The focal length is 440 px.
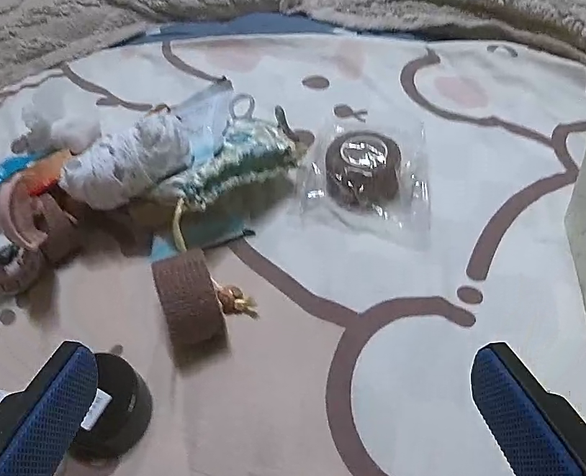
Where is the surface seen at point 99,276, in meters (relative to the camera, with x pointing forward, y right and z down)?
(0.249, -0.116, 0.024)

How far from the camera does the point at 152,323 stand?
0.727ft

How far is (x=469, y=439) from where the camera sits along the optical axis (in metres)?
0.16

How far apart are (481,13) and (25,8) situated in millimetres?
535

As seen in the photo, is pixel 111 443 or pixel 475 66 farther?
pixel 475 66

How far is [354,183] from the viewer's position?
0.838 feet

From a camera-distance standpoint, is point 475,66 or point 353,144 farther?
point 475,66

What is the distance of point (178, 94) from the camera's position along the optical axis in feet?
1.28

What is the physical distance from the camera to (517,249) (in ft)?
0.75

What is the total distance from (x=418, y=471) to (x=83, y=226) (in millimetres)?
251

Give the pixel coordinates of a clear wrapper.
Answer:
[366,167]

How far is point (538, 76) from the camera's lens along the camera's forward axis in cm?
32.8

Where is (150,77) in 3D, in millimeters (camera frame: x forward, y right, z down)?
(414, -145, -162)

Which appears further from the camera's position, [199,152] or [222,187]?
[199,152]

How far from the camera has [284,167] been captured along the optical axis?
0.26 metres

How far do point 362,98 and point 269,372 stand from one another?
0.24 metres

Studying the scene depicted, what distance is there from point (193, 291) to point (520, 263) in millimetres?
171

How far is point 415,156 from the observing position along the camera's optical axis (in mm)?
289

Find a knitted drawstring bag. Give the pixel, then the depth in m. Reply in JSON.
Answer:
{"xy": [243, 163], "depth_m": 0.241}
